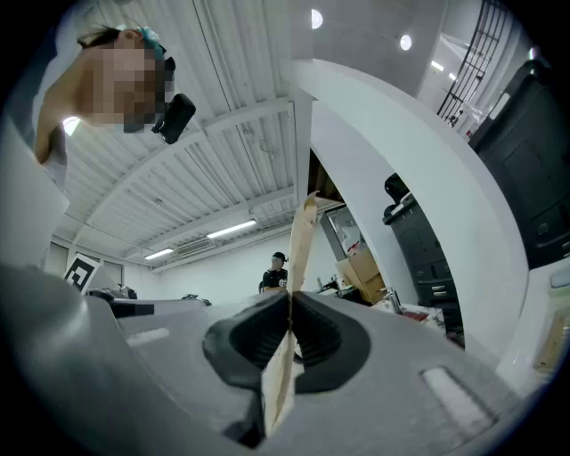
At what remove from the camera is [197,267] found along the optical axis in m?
3.797

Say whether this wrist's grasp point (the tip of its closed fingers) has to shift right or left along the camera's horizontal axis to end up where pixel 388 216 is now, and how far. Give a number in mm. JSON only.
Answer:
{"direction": "right", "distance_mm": 725}

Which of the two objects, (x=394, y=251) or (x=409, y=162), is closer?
(x=409, y=162)

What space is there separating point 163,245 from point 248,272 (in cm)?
255.6

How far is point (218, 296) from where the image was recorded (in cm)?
342.8

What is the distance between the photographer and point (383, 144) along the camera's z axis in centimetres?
42.4

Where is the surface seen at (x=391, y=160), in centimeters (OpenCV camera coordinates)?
(39.8, -24.7, 42.2)

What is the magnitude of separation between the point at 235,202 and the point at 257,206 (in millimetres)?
489

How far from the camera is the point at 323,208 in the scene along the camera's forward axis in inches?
142.02

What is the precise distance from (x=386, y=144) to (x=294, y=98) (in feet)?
4.116

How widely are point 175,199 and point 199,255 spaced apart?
7.344 feet

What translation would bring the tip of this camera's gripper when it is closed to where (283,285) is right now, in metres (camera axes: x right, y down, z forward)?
(-0.058, 0.758, 1.592)

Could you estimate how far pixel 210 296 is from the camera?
343.8 cm

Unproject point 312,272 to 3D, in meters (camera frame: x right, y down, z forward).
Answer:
(0.640, 1.324, 3.524)

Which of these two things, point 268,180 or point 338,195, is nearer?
point 268,180

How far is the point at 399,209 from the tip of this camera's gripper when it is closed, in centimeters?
94.8

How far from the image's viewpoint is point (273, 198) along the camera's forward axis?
2.733 m

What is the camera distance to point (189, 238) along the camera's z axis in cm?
321.0

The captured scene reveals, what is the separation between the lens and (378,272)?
1.074 metres

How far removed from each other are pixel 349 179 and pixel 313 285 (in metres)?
2.932

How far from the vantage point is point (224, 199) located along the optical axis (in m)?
2.517

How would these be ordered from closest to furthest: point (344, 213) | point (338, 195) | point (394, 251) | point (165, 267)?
point (394, 251), point (344, 213), point (338, 195), point (165, 267)

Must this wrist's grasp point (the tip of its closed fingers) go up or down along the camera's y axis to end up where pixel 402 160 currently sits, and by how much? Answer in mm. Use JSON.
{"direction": "up", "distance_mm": 281}

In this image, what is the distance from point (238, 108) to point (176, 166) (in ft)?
3.868

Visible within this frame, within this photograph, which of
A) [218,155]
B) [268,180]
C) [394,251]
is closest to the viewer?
[394,251]

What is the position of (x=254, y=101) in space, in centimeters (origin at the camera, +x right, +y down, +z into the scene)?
(-38.8, -138.5, 119.6)

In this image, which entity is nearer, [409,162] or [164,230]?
[409,162]
